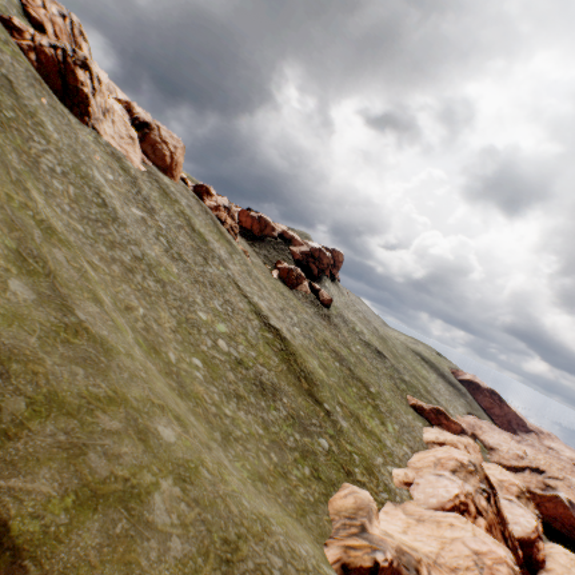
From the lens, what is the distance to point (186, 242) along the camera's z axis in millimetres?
48626

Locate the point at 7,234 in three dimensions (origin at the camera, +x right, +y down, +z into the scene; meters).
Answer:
(-11.00, -2.09, 18.12)

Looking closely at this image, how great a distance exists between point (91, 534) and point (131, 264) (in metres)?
24.0

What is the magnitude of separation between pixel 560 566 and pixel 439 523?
97.2 ft

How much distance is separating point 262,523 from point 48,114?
37.1 meters

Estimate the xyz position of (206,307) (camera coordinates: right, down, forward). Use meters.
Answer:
(-7.44, 1.94, 41.07)

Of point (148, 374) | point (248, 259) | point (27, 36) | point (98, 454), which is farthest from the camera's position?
point (248, 259)

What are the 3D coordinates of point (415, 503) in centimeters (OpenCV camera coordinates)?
(1340, 2245, 4289)

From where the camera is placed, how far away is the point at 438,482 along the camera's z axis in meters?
45.0

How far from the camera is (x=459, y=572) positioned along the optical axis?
30845mm

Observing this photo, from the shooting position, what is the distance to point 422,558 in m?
29.9

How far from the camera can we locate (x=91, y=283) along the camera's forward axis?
22.9 meters

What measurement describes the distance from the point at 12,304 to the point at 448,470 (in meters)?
46.9

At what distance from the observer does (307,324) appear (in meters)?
67.8

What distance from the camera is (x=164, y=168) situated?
6089 centimetres

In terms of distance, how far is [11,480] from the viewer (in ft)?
39.5

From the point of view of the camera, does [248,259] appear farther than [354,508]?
Yes

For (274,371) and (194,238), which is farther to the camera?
(194,238)

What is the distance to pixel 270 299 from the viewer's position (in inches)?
2402

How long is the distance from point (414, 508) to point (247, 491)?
25.4m

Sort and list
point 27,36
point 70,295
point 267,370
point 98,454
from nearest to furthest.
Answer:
point 98,454
point 70,295
point 267,370
point 27,36

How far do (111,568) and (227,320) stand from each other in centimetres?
3134

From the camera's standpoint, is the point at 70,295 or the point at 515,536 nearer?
the point at 70,295
